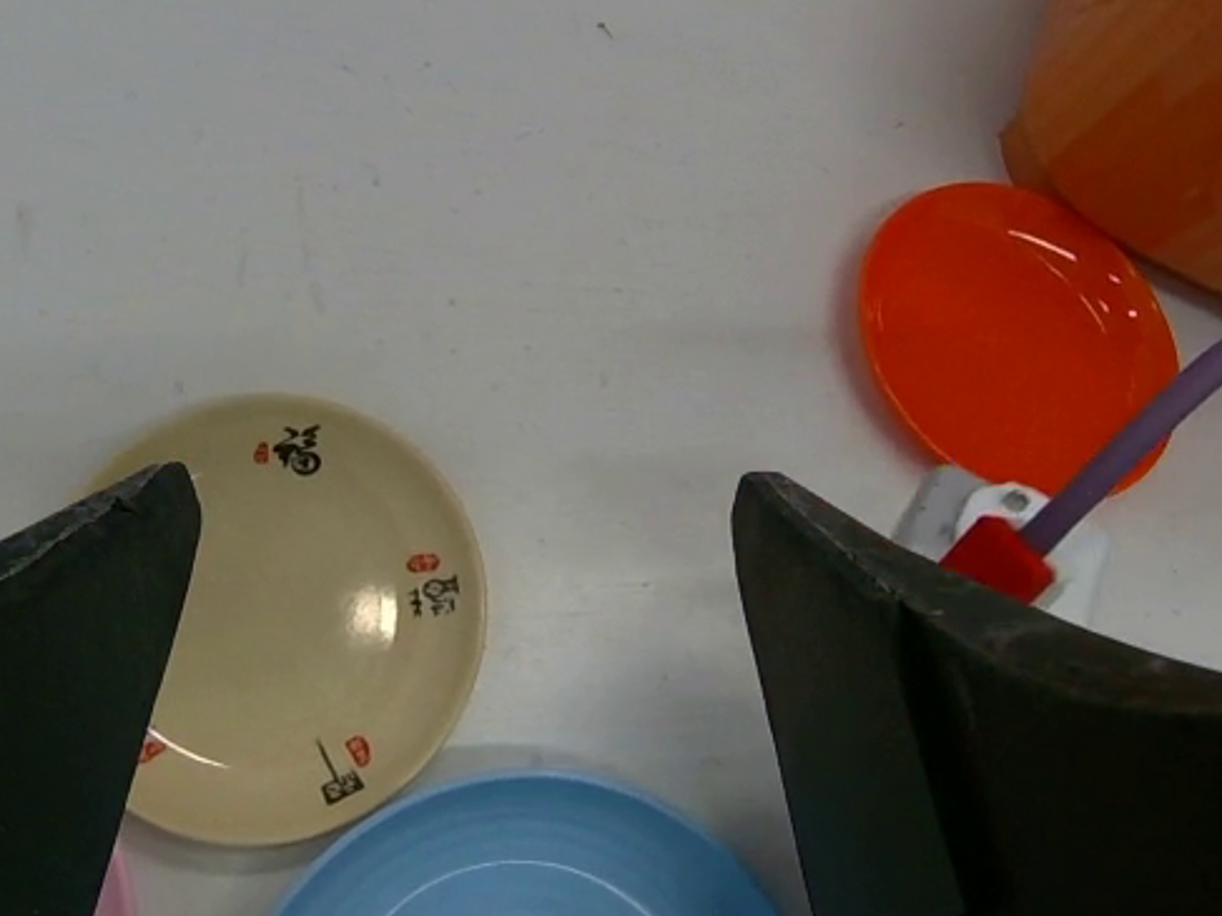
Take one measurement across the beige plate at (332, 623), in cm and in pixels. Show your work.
Physical size ≈ 14.9 cm
Opposite edges: (278, 396), (319, 831)
Size in pixels = sqrt((319 - 278)^2 + (831 - 396)^2) = 437 px
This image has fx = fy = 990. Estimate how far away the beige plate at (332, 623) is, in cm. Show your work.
Depth = focal length * physical size / size in pixels = 990 * 14.9 / 437 = 33.8 cm
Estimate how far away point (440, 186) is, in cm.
42.1
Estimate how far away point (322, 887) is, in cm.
30.2
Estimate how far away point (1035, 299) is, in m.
0.438
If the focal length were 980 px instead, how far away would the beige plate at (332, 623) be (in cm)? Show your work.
Depth = focal length * physical size / size in pixels = 980 * 14.9 / 437 = 33.4 cm
